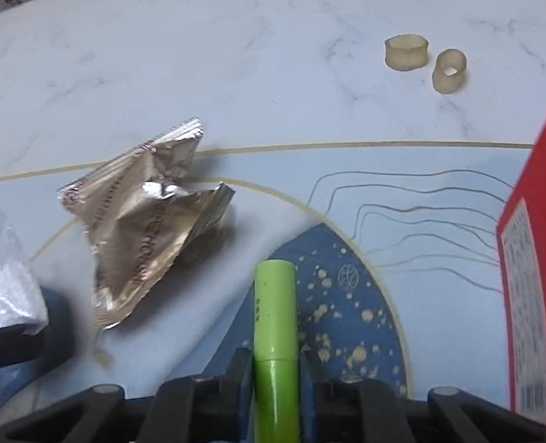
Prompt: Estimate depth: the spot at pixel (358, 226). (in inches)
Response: 9.2 in

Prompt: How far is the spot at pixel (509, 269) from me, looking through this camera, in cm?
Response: 19.3 cm

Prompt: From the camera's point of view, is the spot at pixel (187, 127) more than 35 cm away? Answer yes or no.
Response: no

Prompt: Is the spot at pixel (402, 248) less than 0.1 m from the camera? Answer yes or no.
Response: no

